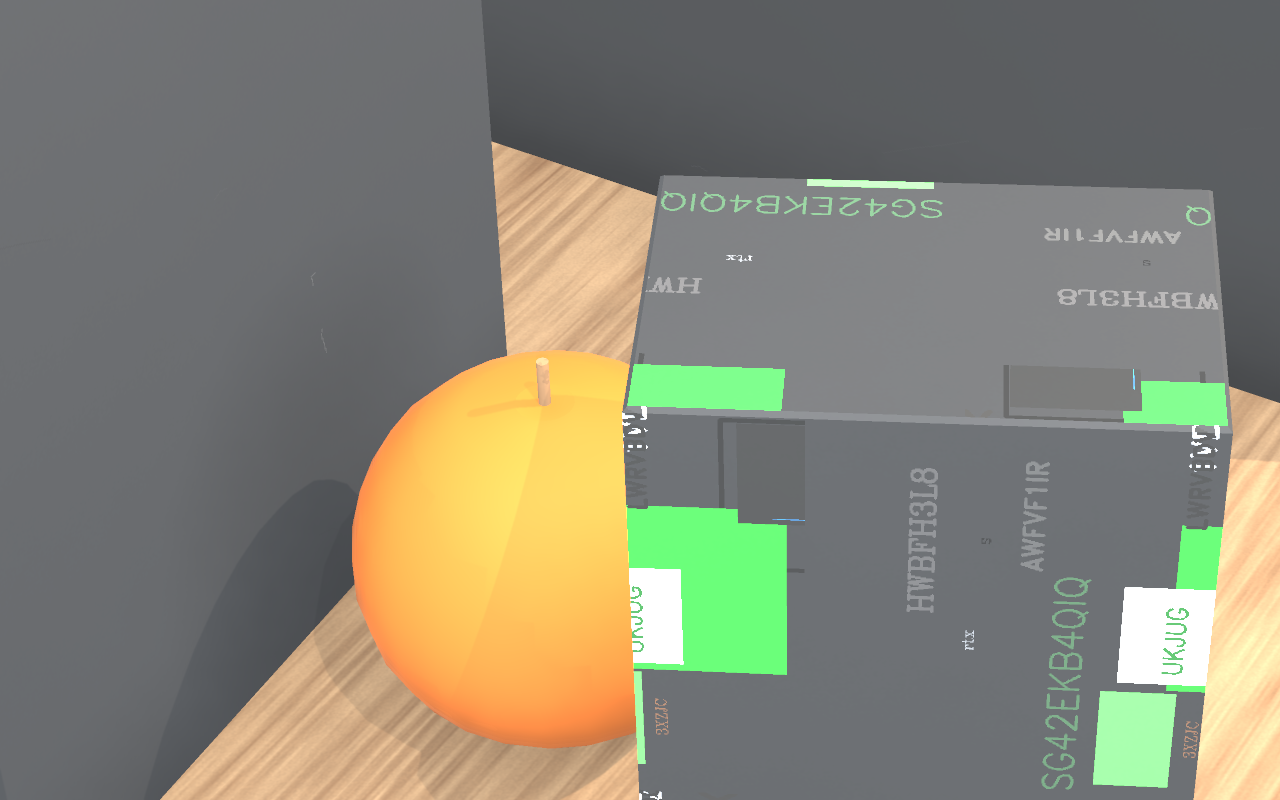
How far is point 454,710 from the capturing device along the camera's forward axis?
62.9 centimetres

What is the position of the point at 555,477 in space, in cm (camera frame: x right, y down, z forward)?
(-1.6, 1.5, 61.0)

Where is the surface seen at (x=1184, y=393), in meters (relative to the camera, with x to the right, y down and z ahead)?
(0.083, -0.001, 0.480)

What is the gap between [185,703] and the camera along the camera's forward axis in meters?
0.646

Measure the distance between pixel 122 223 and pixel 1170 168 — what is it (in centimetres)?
27.2

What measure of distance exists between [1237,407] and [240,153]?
0.259 m

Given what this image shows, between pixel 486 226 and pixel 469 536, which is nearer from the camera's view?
pixel 469 536

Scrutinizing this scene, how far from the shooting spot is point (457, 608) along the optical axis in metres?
0.611

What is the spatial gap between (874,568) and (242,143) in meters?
0.176

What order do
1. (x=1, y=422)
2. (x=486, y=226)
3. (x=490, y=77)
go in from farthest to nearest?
(x=490, y=77), (x=486, y=226), (x=1, y=422)

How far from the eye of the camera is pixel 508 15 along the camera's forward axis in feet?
2.720

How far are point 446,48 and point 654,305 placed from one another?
18.2cm

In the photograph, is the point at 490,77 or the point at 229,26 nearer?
the point at 229,26

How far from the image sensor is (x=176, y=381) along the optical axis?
609 millimetres

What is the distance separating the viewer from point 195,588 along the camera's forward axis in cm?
63.7

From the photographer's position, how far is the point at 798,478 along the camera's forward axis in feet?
1.597

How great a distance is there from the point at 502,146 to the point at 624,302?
0.258 ft

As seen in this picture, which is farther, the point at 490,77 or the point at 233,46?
the point at 490,77

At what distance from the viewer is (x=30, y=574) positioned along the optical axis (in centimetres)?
58.2

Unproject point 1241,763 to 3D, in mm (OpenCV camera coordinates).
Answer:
(124, 75, 646)

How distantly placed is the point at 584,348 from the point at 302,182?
5.82 inches

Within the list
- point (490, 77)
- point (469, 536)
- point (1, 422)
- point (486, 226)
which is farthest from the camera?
point (490, 77)

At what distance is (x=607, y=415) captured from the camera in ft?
2.041
